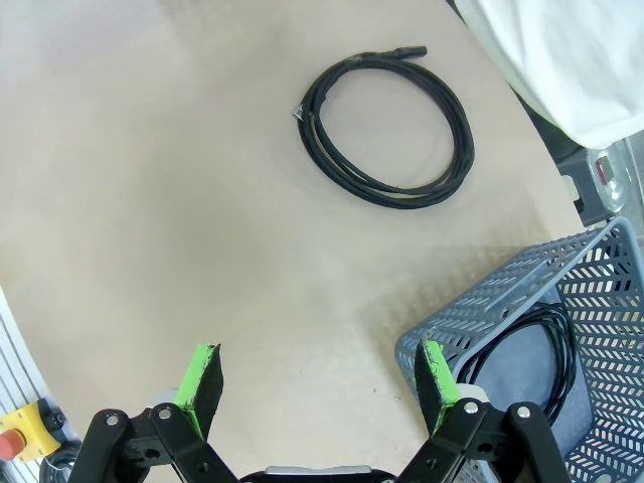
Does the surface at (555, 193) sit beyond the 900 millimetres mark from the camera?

no

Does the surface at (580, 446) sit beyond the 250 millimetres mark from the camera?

yes

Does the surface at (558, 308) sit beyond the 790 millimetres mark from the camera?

no

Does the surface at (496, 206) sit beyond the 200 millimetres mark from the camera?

yes

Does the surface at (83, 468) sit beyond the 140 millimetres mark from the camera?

no

